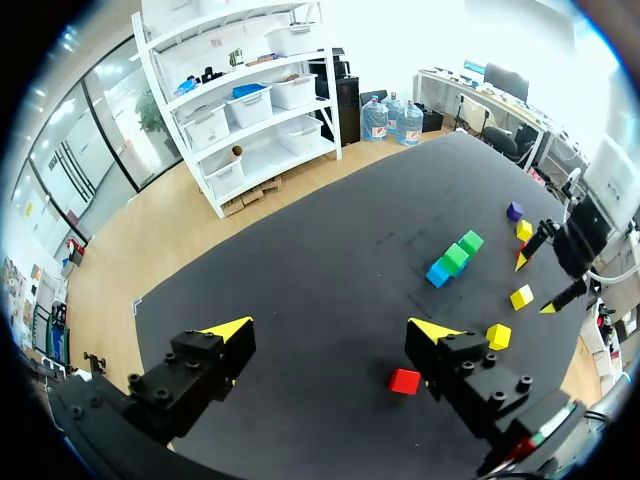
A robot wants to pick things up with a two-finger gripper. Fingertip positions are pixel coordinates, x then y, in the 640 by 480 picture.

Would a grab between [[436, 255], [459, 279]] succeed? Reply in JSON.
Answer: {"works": true}

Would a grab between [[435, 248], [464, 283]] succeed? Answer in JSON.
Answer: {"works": true}

